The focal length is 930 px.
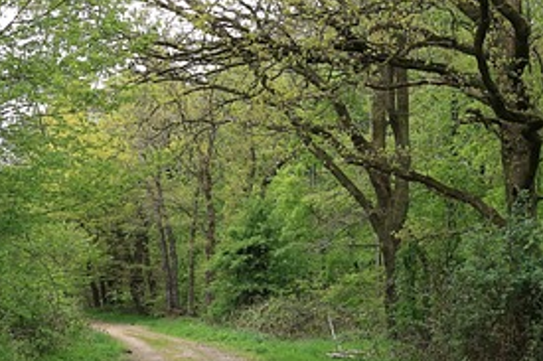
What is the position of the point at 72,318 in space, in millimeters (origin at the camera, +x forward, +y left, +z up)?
(22477, 4637, -3193)

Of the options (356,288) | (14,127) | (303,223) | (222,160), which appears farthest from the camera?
(222,160)

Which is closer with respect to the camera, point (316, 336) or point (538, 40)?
point (538, 40)

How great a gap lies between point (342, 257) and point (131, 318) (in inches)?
869

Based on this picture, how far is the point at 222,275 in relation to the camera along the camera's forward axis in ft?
117

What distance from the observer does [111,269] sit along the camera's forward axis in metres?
51.5

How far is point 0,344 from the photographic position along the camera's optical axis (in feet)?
44.8

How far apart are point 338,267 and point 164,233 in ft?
55.7

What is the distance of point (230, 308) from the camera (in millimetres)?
35447

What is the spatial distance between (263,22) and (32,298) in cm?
552

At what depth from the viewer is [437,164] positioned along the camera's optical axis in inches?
830

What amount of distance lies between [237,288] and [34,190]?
22880mm

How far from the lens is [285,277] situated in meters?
34.8

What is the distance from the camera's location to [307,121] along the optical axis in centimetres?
1715

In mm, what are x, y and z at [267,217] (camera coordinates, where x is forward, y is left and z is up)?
(34431, 123, -1350)

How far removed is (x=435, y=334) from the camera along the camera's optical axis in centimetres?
1711

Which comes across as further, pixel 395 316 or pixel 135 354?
pixel 135 354

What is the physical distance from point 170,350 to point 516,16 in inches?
614

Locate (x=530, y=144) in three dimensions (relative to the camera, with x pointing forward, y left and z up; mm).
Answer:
(17235, -4876, 663)

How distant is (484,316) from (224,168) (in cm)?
2452

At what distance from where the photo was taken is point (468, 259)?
54.1 feet

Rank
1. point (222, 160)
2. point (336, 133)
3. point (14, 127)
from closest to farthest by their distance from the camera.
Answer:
point (14, 127) → point (336, 133) → point (222, 160)
